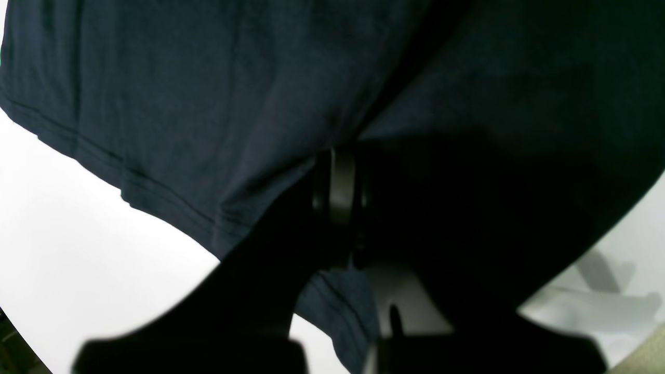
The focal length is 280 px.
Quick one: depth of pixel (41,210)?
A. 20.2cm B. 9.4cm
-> A
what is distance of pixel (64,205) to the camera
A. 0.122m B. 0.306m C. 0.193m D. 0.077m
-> C
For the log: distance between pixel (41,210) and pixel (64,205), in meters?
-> 0.028m.
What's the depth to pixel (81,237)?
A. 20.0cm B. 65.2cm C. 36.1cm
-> A
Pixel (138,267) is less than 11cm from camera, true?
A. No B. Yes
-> A
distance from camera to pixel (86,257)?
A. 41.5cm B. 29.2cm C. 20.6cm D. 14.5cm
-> C
